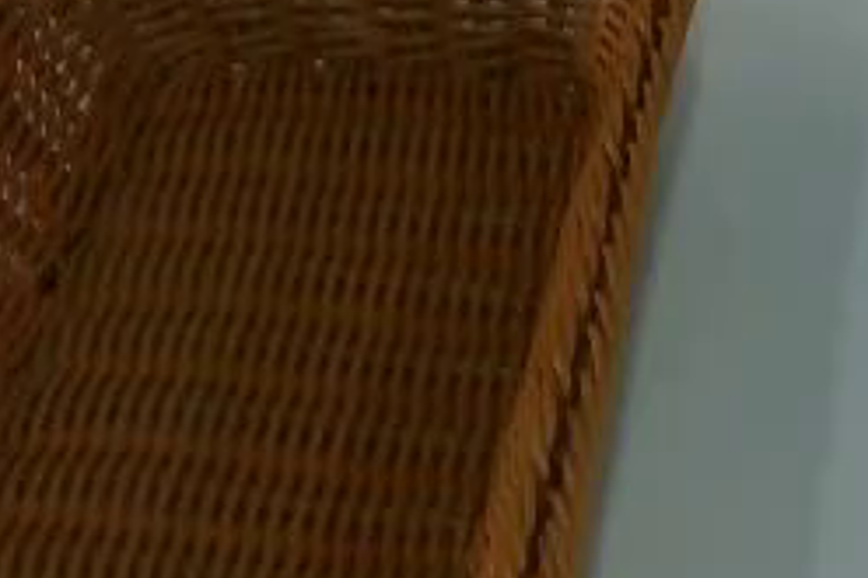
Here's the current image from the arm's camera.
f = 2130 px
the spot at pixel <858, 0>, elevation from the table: 0.0 centimeters
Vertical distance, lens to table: 38.9 centimeters
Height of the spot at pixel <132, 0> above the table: 3.1 centimeters
